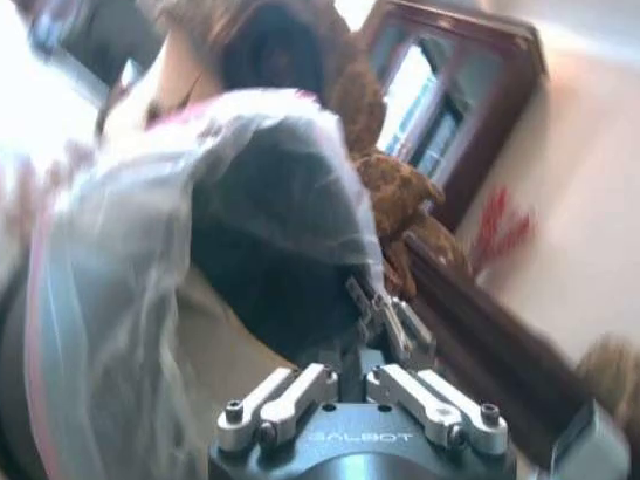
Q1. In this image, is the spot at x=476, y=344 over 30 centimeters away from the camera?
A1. yes

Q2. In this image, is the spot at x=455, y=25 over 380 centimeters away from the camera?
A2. no

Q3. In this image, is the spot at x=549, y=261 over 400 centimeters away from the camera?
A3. no

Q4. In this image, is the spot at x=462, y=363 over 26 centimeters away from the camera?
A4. yes

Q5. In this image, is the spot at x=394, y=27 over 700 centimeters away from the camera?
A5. no

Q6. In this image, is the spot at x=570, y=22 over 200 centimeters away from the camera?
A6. yes

